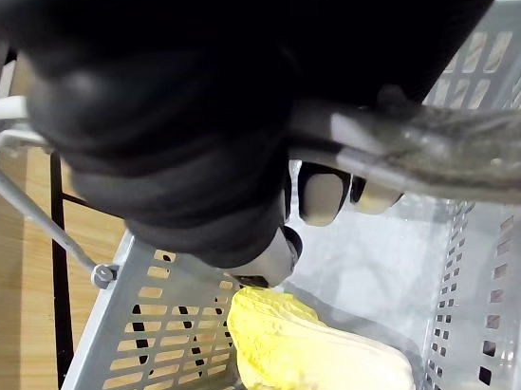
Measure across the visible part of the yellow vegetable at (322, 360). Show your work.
Actual size ≈ 17.8 cm
Opposite edges: (237, 351), (411, 371)
Size in pixels = √((411 − 237)² + (371 − 351)²) = 175 px
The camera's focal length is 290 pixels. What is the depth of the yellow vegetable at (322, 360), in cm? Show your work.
Depth = focal length × actual size ÷ size in pixels = 290 × 17.8 ÷ 175 = 29.5 cm
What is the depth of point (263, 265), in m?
0.093
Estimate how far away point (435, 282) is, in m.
0.321
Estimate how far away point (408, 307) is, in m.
0.326
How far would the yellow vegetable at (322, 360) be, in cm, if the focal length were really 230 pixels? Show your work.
Depth = focal length × actual size ÷ size in pixels = 230 × 17.8 ÷ 175 = 23.4 cm
